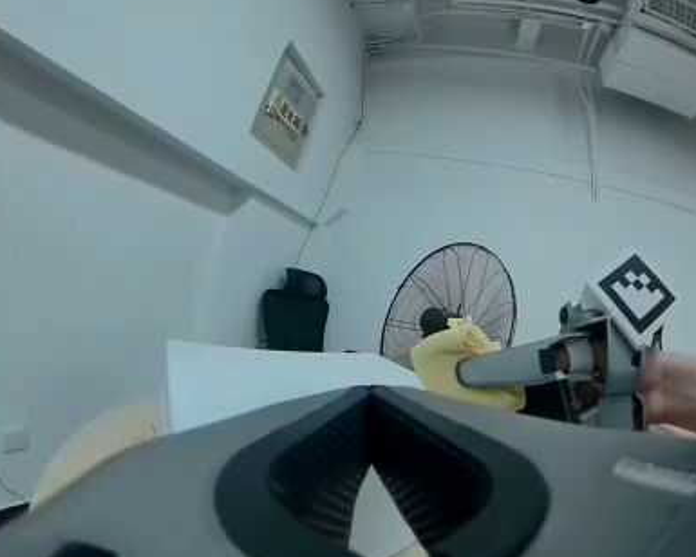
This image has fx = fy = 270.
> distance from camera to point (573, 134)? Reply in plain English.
In camera coordinates, point (573, 134) has a depth of 4.7 ft.
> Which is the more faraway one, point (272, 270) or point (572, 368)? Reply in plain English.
From the camera's viewpoint, the farther of point (272, 270) and point (572, 368) is point (272, 270).
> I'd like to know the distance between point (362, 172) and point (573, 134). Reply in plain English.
The actual distance between point (362, 172) and point (573, 134) is close to 5.2 ft.
